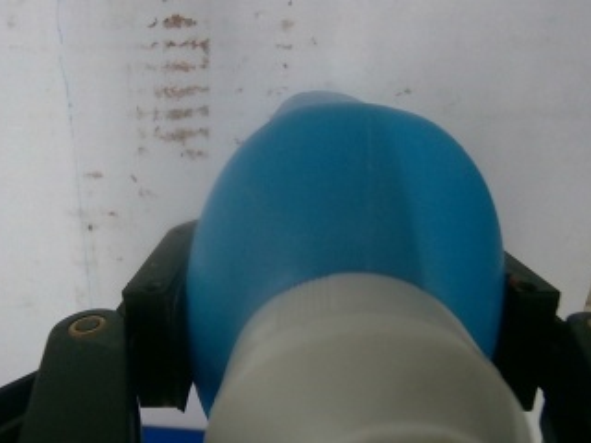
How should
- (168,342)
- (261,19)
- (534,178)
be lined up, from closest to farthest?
(168,342) < (261,19) < (534,178)

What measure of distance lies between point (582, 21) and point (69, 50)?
10.30 inches

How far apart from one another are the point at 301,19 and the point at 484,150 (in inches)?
4.68

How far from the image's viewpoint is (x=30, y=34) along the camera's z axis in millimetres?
203

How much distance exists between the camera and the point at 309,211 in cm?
6.6

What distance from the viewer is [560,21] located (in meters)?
0.203

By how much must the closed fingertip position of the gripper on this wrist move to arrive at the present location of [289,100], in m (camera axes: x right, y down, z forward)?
(-0.009, -0.072, 0.098)

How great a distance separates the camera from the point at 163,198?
22.9 cm

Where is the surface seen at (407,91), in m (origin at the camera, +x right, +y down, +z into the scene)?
(0.058, -0.068, 0.212)

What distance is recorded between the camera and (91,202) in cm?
22.9

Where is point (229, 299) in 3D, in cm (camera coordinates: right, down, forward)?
(-1.1, 1.3, 6.8)

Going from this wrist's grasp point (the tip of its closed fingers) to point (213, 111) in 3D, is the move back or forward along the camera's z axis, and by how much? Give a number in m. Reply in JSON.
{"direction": "forward", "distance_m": 0.102}

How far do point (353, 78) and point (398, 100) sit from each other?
0.086 feet

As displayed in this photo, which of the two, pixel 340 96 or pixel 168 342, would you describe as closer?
pixel 168 342

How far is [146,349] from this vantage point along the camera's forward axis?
0.246 feet

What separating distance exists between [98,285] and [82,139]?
0.089 metres

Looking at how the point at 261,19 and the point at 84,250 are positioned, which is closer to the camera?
the point at 261,19

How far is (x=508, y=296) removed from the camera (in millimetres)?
82

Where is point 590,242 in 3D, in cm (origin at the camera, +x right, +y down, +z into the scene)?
(16.7, 1.2, 23.2)

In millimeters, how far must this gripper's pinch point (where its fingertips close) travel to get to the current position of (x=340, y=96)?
122

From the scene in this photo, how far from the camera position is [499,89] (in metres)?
0.210

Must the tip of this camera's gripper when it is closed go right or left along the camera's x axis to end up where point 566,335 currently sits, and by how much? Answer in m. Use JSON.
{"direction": "right", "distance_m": 0.041}

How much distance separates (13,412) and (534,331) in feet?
0.308

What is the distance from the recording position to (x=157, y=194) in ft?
0.749

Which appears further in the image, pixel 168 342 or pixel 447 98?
pixel 447 98

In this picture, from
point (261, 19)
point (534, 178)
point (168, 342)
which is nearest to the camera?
point (168, 342)
